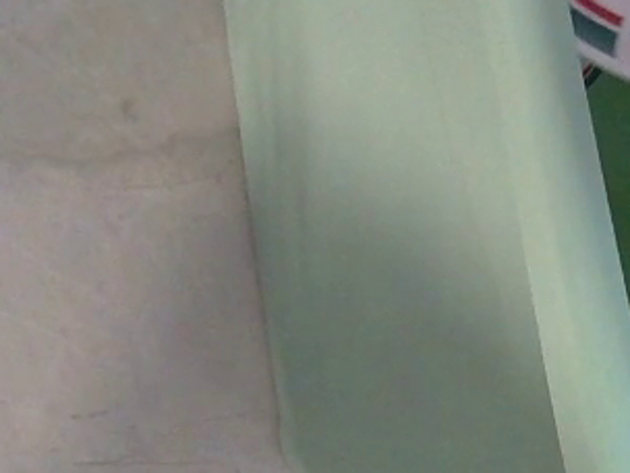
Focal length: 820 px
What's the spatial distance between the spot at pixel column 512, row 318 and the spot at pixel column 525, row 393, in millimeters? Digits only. 16
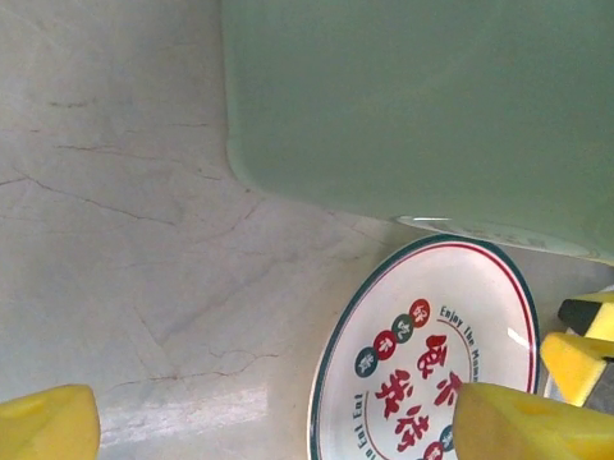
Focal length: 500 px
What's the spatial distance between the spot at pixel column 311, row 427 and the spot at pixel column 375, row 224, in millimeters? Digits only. 107
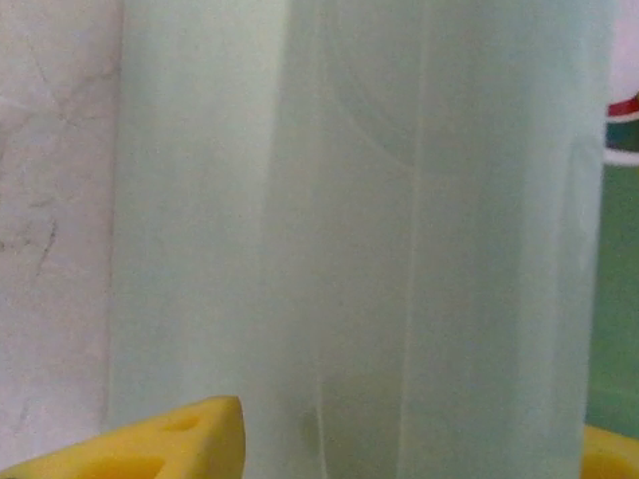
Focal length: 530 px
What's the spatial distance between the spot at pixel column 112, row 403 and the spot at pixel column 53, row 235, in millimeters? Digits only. 67
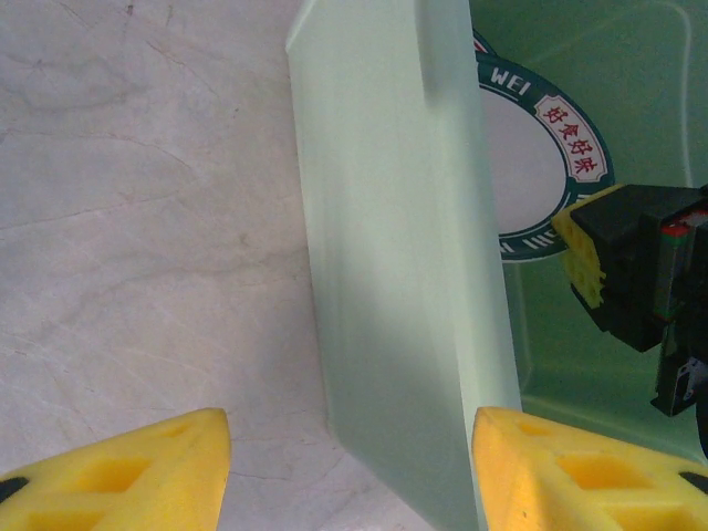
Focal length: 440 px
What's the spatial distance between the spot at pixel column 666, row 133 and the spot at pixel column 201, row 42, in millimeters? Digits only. 314
